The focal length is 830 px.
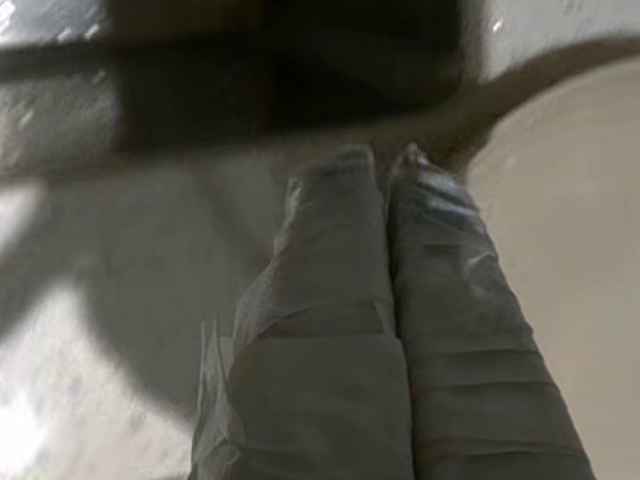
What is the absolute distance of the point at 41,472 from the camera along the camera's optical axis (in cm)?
25.0

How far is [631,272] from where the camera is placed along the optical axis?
0.978 ft

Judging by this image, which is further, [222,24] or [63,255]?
[222,24]

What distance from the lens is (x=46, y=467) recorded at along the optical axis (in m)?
0.250

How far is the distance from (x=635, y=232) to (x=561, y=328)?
1.73 inches

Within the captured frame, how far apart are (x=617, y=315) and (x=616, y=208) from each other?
0.127ft

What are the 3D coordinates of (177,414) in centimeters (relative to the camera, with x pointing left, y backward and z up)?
(4.5, -25.9, -5.5)

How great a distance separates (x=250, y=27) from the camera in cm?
42.5

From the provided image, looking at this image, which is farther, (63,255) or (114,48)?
(114,48)

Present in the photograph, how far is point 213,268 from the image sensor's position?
25.1cm

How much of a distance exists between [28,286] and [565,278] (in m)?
0.180

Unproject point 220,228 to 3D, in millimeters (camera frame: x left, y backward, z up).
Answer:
(30, -249, 3)

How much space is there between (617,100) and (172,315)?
165 mm

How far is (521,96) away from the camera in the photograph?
0.904ft

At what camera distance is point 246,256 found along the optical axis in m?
0.255

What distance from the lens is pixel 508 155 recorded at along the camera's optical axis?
0.910 feet

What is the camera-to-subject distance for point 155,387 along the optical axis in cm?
25.5

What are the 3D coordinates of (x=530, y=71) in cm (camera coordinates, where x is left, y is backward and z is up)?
(-7.0, -27.6, 5.6)

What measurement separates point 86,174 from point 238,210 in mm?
47
